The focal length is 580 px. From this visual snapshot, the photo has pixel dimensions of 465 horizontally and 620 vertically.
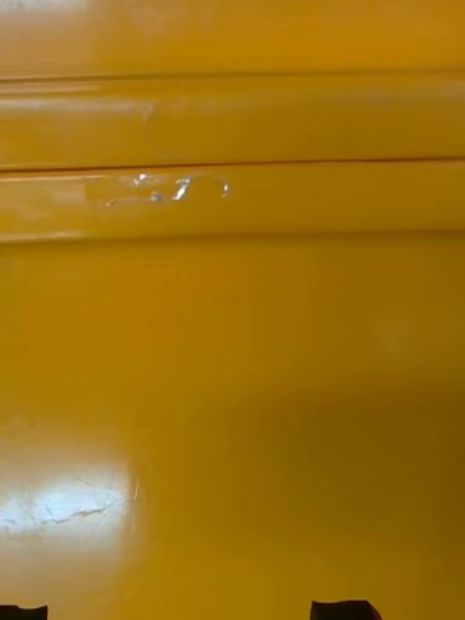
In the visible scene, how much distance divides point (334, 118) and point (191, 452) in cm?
14.3

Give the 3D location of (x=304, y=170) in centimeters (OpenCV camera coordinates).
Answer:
(1.5, -3.0, 12.8)

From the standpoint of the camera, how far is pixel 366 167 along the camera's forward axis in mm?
129

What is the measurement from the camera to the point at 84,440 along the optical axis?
0.219 m

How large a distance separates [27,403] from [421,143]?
0.161 m

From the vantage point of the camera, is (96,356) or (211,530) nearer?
(96,356)

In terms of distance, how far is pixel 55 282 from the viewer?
19.9 centimetres

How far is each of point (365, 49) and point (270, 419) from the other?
0.424 ft

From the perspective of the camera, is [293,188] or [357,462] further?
[357,462]

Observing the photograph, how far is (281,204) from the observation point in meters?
0.130

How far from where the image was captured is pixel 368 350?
0.216 meters

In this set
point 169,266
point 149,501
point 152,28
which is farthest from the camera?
point 149,501

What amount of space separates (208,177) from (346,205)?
0.031 m

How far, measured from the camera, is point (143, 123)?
121 mm

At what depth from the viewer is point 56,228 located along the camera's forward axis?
127mm

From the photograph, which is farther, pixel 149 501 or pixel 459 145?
pixel 149 501

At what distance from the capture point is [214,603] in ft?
0.822

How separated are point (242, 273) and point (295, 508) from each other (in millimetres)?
103

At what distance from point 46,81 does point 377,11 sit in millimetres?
101

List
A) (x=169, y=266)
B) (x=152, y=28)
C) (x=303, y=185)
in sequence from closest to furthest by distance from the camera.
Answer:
1. (x=303, y=185)
2. (x=152, y=28)
3. (x=169, y=266)

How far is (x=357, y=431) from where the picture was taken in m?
0.227

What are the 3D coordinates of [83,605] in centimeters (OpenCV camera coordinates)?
(-6.7, 13.3, 24.6)

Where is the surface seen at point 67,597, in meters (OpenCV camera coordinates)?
(-0.073, 0.128, 0.244)
